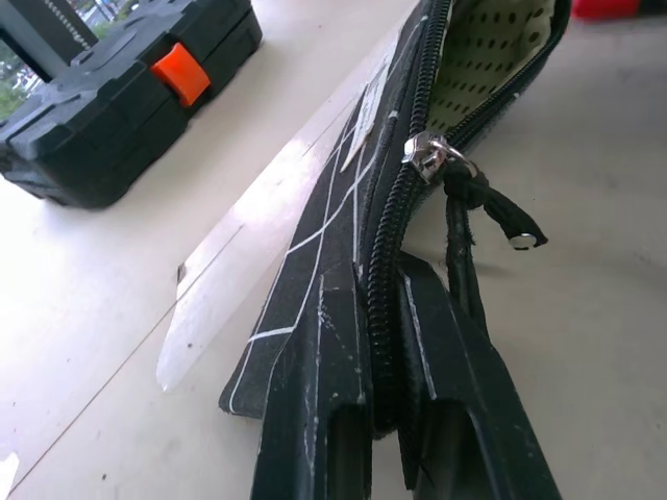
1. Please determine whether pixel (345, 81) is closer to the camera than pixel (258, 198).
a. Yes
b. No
b.
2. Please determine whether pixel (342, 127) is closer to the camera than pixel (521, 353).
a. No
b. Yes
a.
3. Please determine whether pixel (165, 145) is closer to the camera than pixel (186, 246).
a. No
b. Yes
a.
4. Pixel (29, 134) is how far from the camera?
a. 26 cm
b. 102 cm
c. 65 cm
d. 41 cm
a.
